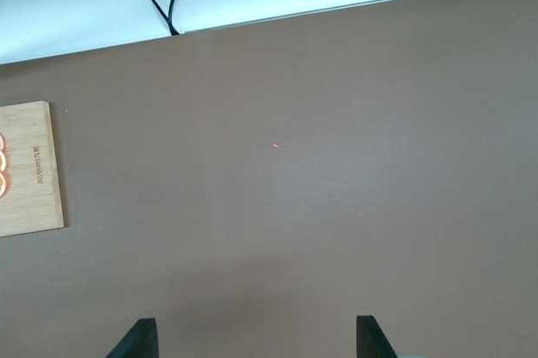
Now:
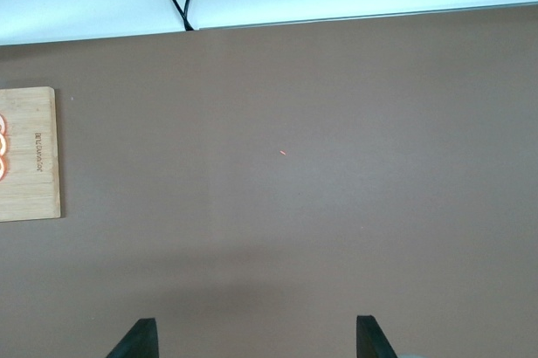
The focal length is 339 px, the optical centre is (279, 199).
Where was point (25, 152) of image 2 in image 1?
[25, 166]
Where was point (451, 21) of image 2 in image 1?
[431, 3]
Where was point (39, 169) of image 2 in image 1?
[40, 182]
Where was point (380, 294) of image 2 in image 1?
[384, 278]
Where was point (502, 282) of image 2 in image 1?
[505, 256]
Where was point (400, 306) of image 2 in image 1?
[405, 287]
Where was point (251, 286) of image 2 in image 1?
[255, 280]
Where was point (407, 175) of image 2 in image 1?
[400, 157]
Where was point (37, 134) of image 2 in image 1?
[36, 148]
